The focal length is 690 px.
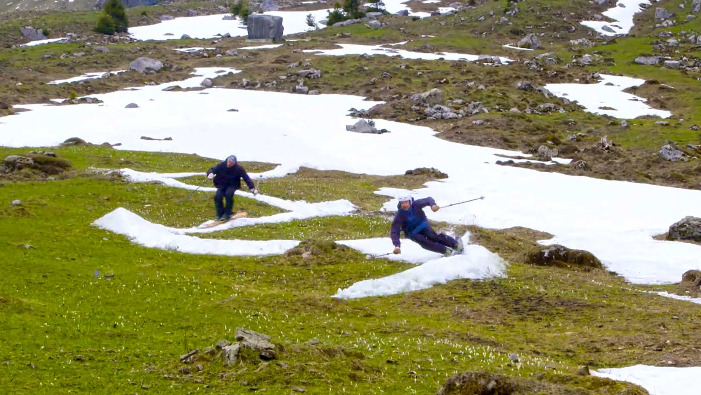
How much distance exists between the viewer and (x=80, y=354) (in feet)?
40.8

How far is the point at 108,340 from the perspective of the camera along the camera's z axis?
44.2 ft

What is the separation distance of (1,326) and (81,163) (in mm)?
26543

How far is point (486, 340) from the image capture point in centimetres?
1559

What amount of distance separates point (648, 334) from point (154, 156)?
3593 centimetres

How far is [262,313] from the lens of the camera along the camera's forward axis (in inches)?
667

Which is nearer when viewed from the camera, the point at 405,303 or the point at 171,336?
the point at 171,336

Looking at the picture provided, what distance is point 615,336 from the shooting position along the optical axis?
1573 cm

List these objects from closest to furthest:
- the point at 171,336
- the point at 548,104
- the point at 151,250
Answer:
the point at 171,336
the point at 151,250
the point at 548,104

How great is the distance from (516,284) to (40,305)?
12.6 m

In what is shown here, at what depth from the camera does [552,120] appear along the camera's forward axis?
65625 mm

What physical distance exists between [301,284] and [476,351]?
757cm

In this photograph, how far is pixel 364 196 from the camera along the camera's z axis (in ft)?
123

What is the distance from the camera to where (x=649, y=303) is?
758 inches

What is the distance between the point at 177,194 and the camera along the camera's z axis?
32.8 m

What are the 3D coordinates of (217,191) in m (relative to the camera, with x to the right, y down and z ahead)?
(-5.59, -0.25, 29.00)

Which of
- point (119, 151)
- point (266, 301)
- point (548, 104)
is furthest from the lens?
point (548, 104)

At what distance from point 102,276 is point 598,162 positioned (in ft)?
134

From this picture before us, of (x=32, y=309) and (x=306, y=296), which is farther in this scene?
(x=306, y=296)

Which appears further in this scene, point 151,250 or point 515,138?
point 515,138

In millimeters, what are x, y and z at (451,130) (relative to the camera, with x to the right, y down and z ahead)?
(8851, -5855, 60656)

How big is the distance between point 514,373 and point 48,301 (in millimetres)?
10830

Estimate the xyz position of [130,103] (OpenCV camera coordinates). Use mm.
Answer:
(-21467, -9187, 67250)
